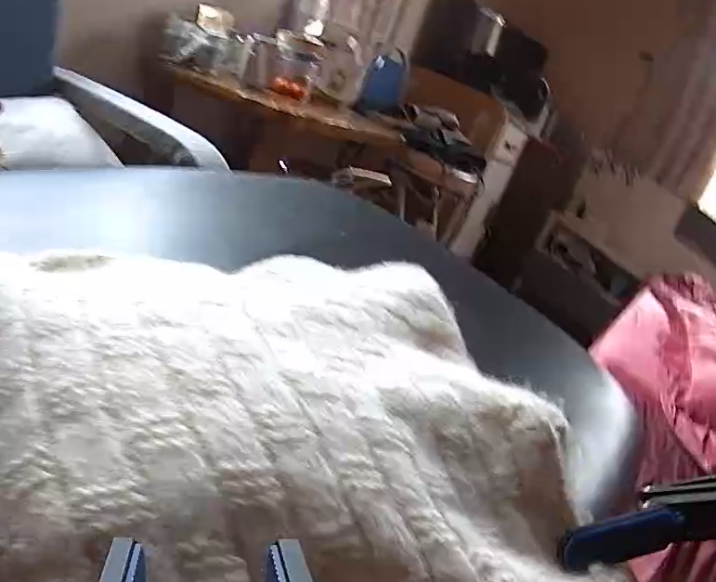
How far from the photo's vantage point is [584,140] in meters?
2.700

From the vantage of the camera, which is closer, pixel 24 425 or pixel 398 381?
pixel 24 425

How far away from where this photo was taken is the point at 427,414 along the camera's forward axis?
225mm

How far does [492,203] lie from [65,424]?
7.911 ft

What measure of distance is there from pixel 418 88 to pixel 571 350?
180.9cm

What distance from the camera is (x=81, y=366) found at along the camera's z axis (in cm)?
18.6

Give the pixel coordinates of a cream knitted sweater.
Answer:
[217, 423]

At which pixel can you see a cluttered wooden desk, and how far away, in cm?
[310,117], 121.6 cm

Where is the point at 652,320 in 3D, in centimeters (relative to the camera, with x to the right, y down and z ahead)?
(84.7, 4.1, 148.3)

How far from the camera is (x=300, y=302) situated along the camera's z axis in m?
0.255

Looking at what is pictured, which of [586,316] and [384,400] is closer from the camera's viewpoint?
[384,400]

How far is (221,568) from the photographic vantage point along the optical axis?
0.507ft

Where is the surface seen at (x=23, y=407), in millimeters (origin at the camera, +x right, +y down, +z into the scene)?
(-111, 37, 166)

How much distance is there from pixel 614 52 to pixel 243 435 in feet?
9.976

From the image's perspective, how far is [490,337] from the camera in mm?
551

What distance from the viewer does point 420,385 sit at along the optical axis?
23.5 cm

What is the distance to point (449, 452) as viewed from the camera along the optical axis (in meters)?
0.221

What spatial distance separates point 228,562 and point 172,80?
1465 millimetres

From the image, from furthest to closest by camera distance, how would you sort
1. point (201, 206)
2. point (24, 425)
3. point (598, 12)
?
point (598, 12), point (201, 206), point (24, 425)
